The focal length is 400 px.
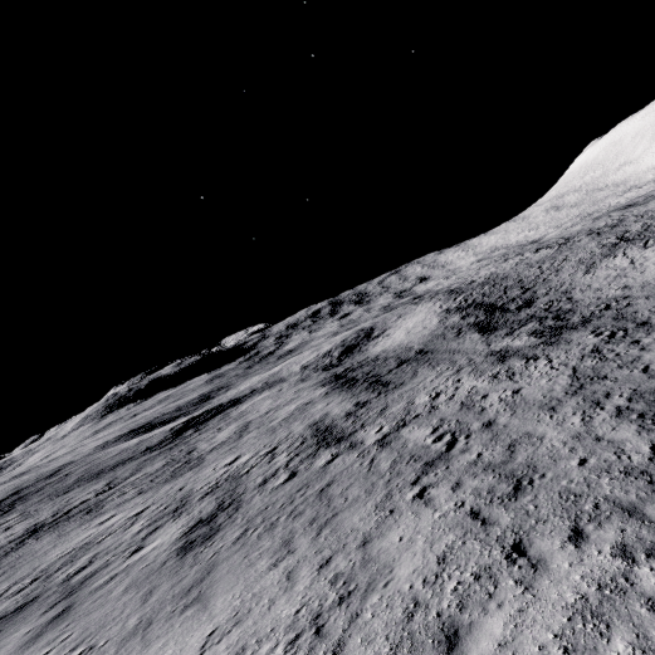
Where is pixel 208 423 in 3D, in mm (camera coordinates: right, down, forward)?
(-13284, 10954, 45604)

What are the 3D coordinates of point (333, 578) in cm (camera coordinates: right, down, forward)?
(16, 583, 895)

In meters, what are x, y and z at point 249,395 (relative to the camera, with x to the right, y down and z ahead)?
(-10.29, 9.35, 54.22)

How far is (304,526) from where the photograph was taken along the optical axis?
12562mm

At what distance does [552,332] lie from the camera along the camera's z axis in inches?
962

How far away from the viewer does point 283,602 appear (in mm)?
8922

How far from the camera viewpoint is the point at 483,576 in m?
6.91

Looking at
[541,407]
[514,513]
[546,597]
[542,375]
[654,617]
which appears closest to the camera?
[654,617]

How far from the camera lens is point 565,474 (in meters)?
9.05

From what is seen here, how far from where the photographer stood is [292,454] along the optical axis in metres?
21.4

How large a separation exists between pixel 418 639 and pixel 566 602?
7.82 feet

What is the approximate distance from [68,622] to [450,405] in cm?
1631

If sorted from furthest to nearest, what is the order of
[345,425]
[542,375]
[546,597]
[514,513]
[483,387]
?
1. [345,425]
2. [483,387]
3. [542,375]
4. [514,513]
5. [546,597]

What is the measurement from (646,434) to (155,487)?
27398mm

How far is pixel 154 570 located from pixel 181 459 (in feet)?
59.9

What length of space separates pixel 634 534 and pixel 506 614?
2632 mm

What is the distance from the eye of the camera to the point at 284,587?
9.56 meters

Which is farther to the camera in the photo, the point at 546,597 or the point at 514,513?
the point at 514,513

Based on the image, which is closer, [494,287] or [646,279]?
[646,279]

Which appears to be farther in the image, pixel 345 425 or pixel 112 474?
pixel 112 474

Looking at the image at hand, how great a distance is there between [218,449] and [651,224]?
54211mm

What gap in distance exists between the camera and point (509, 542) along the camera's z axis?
750 centimetres

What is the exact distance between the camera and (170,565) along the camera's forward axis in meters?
14.2
